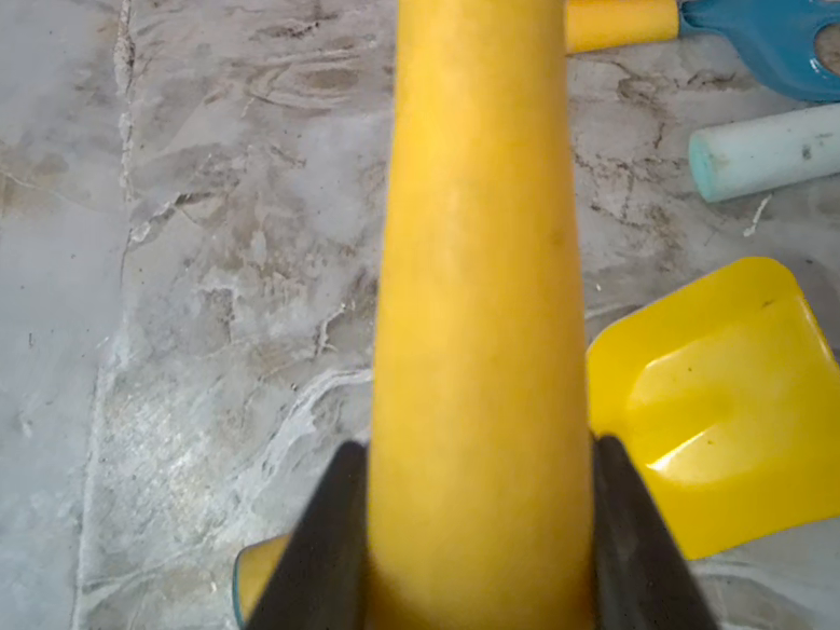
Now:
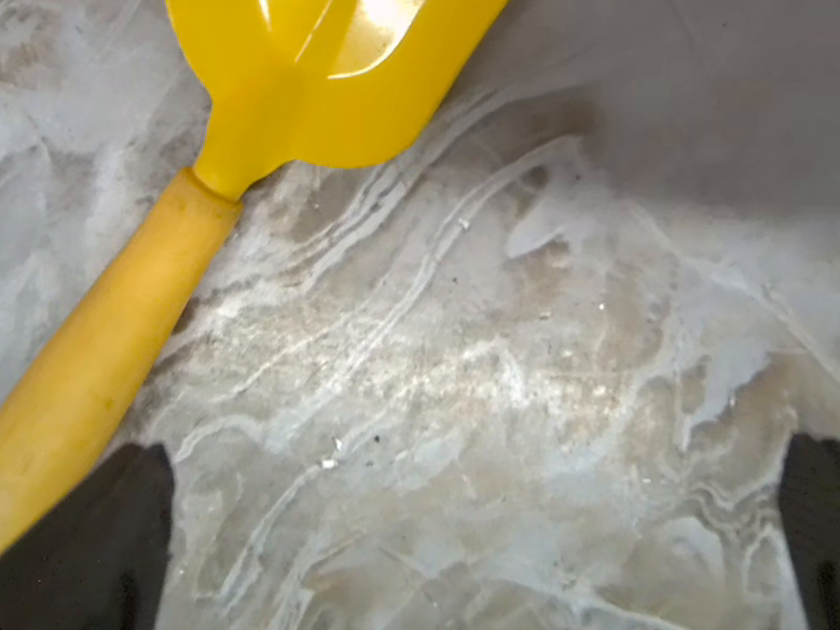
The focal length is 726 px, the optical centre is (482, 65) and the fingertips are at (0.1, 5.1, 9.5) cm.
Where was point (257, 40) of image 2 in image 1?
[621, 403]
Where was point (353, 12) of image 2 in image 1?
[687, 439]
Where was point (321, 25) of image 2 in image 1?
[663, 430]
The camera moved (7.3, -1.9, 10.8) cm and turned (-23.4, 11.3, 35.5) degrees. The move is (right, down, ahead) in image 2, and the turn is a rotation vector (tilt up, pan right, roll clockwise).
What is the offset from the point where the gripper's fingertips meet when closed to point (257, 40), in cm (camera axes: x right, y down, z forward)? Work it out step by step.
Match in image 1: (621, 403)
Lens distortion: small
Without the rotation = (621, 403) rotated by (23.4, -11.3, -35.5) degrees = (545, 11)
Shift in x = 545 - 257 = 288 px
Pixels from centre = 545 - 482 = 63 px
Depth = (focal length * move right - pixels from centre * move ahead) / shift = (726 * 7.3 - 63 * 10.8) / 288 = (5299.8 - 680.4) / 288 = 4619.4 / 288 = 16.0 cm
Right of the camera = (x - centre x) * depth / focal length = (257 - 482) * 16.0 / 726 = -5.0 cm
Down from the camera = (y - centre y) * depth / focal length = (40 - 65) * 16.0 / 726 = -0.6 cm
Offset = (right, down, depth) - fingertips = (-5.0, -0.6, 16.0) - (0.1, 5.1, 9.5) = (-5.1, -5.7, 6.5) cm
Between the fingers? no
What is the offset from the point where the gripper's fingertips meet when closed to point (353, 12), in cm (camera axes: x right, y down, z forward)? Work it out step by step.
Match in image 1: (687, 439)
Lens distortion: small
Without the rotation = (687, 439) rotated by (23.4, -11.3, -35.5) degrees = (607, 1)
Shift in x = 607 - 353 = 254 px
Pixels from centre = 607 - 482 = 125 px
Depth = (focal length * move right - pixels from centre * move ahead) / shift = (726 * 7.3 - 125 * 10.8) / 254 = (5299.8 - 1350) / 254 = 3949.8 / 254 = 15.6 cm
Right of the camera = (x - centre x) * depth / focal length = (353 - 482) * 15.6 / 726 = -2.8 cm
Down from the camera = (y - centre y) * depth / focal length = (12 - 65) * 15.6 / 726 = -1.1 cm
Offset = (right, down, depth) - fingertips = (-2.8, -1.1, 15.6) - (0.1, 5.1, 9.5) = (-2.9, -6.2, 6.1) cm
Between the fingers? no
